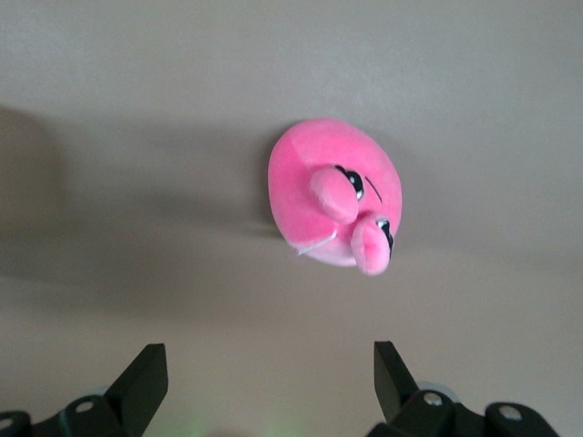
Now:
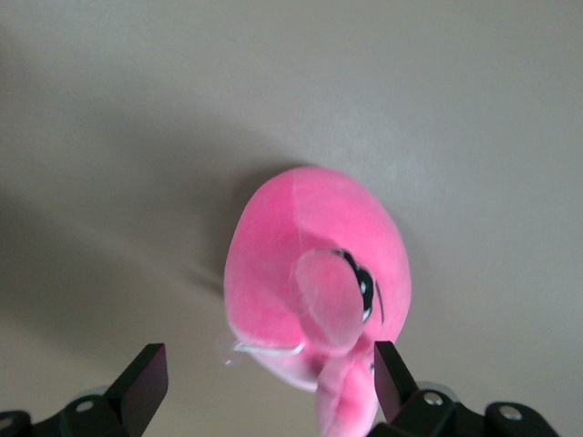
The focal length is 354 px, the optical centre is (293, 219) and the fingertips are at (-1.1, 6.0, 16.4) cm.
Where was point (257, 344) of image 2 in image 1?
[310, 244]
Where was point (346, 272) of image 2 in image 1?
[338, 174]
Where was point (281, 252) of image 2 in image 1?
[300, 182]
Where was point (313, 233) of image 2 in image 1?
[315, 163]
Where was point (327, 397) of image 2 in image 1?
[358, 248]
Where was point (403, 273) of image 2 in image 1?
[385, 166]
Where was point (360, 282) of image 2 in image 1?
[349, 177]
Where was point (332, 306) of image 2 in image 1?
[336, 194]
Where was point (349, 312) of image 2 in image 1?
[347, 194]
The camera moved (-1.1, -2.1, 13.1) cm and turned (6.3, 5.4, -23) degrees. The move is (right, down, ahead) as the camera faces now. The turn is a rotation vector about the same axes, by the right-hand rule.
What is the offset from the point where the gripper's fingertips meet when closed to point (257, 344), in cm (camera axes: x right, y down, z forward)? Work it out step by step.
Match in image 1: (310, 244)
Lens distortion: small
Without the rotation = (310, 244) rotated by (-6.3, -5.4, 23) degrees = (258, 281)
Parallax in y = 281 − 344 = -63 px
Pixels from centre = 281 − 219 = 62 px
Depth = (focal length × move down − pixels from centre × move ahead) / parallax = (354 × (-2.1) − 62 × 13.1) / (-63) = (-743.4 − 812.2) / (-63) = -1555.6 / (-63) = 24.7 cm
Right of the camera = (x − centre x) × depth / focal length = (257 − 293) × 24.7 / 354 = -2.5 cm
Down from the camera = (y − centre y) × depth / focal length = (344 − 219) × 24.7 / 354 = 8.7 cm
Offset = (right, down, depth) − fingertips = (-2.5, 8.7, 24.7) − (-1.1, 6.0, 16.4) = (-1.4, 2.7, 8.3) cm
Would closing now pinch that exact spot? no
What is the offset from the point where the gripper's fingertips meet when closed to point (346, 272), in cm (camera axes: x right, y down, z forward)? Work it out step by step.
Match in image 1: (338, 174)
Lens distortion: small
Without the rotation = (338, 174) rotated by (-6.3, -5.4, 23) degrees = (311, 227)
Parallax in y = 227 − 272 = -45 px
Pixels from centre = 227 − 219 = 8 px
Depth = (focal length × move down − pixels from centre × move ahead) / parallax = (354 × (-2.1) − 8 × 13.1) / (-45) = (-743.4 − 104.8) / (-45) = -848.2 / (-45) = 18.8 cm
Right of the camera = (x − centre x) × depth / focal length = (346 − 293) × 18.8 / 354 = 2.8 cm
Down from the camera = (y − centre y) × depth / focal length = (272 − 219) × 18.8 / 354 = 2.8 cm
Offset = (right, down, depth) − fingertips = (2.8, 2.8, 18.8) − (-1.1, 6.0, 16.4) = (3.9, -3.2, 2.4) cm
Would closing now pinch that exact spot? no
